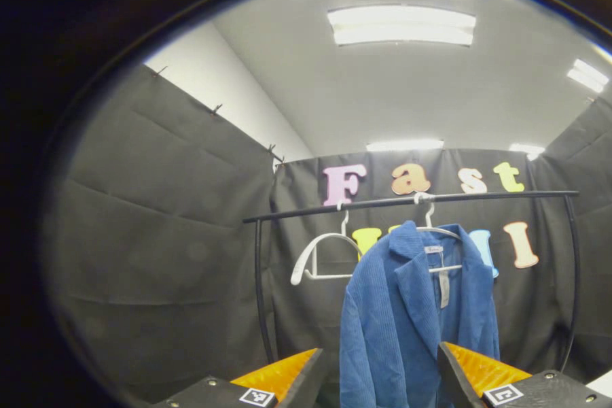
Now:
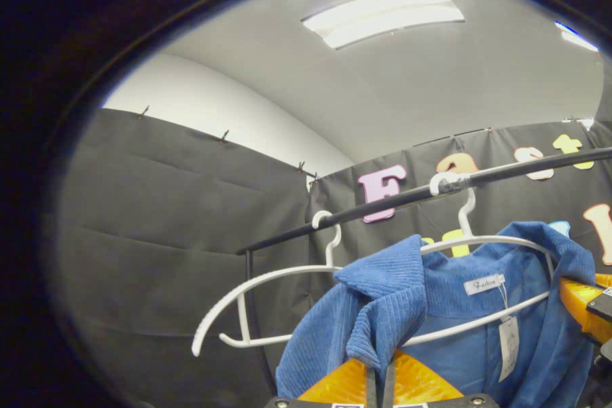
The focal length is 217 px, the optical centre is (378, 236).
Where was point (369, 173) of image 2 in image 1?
[334, 166]
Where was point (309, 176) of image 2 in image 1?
[276, 159]
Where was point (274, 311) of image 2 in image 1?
[237, 279]
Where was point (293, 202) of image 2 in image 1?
[261, 181]
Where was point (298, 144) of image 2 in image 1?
[267, 125]
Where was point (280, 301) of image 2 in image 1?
[243, 271]
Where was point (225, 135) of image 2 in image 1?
[217, 109]
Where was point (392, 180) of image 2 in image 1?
[353, 176]
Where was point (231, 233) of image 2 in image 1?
[209, 203]
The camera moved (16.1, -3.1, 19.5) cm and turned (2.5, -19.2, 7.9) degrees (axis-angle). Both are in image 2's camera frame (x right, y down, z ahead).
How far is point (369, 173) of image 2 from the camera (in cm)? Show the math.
Match in image 1: (334, 166)
Lens distortion: too large to triangulate
Depth ≈ 126.4 cm
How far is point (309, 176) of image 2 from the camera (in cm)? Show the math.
Match in image 1: (276, 159)
Lens distortion: too large to triangulate
Depth ≈ 150.2 cm
